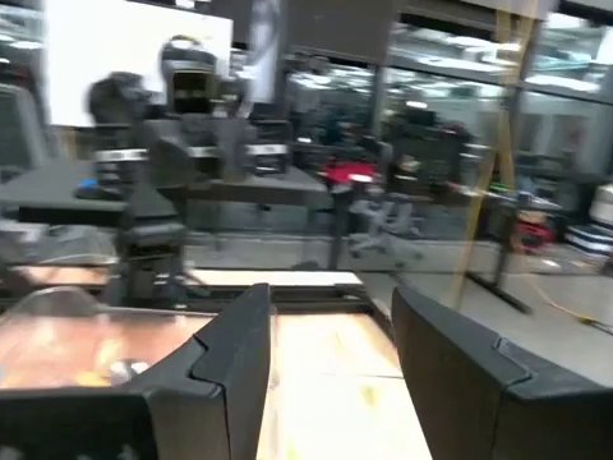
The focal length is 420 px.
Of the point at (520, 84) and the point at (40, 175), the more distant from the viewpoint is the point at (520, 84).
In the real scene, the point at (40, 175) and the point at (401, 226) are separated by 2.98m, point to point.
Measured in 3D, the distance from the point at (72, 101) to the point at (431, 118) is 2.99m.
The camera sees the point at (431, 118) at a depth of 3.90m.
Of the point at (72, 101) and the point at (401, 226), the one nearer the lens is the point at (72, 101).
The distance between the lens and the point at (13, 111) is 1.75m.
